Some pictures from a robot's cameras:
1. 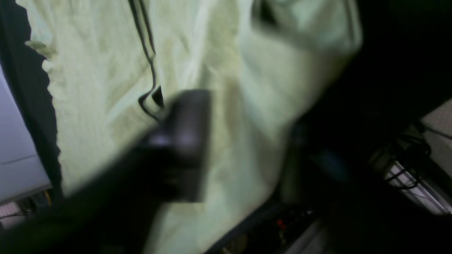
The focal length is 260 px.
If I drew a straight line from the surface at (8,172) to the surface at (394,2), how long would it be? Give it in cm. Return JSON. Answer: {"answer_cm": 97.0}
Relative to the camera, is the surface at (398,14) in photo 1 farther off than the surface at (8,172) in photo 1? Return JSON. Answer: {"answer": false}
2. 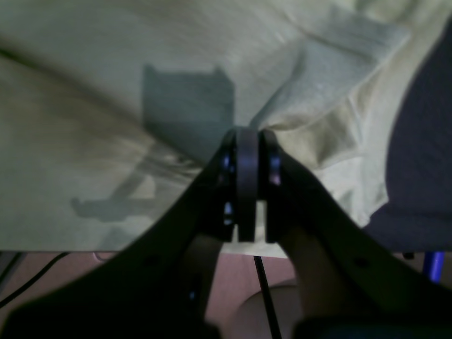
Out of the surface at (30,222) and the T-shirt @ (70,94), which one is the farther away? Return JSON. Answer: {"answer": "surface at (30,222)"}
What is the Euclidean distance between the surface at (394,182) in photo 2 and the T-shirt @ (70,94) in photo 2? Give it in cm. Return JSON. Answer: {"answer_cm": 24.2}
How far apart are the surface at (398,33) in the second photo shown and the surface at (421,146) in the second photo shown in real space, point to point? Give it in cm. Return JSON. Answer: {"answer_cm": 9.3}
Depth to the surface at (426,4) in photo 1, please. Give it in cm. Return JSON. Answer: {"answer_cm": 8.2}
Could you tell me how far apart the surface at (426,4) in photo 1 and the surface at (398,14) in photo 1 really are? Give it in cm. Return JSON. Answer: {"answer_cm": 0.8}
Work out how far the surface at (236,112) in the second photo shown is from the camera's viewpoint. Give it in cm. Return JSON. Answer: {"answer_cm": 16.7}
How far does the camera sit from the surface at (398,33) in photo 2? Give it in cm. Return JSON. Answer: {"answer_cm": 15.0}
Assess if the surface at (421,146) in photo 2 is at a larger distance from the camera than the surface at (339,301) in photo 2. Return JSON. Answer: {"answer": true}
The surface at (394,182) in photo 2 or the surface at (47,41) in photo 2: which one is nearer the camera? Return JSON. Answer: {"answer": "surface at (47,41) in photo 2"}
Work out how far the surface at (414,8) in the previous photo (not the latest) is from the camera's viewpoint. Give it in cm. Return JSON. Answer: {"answer_cm": 8.5}
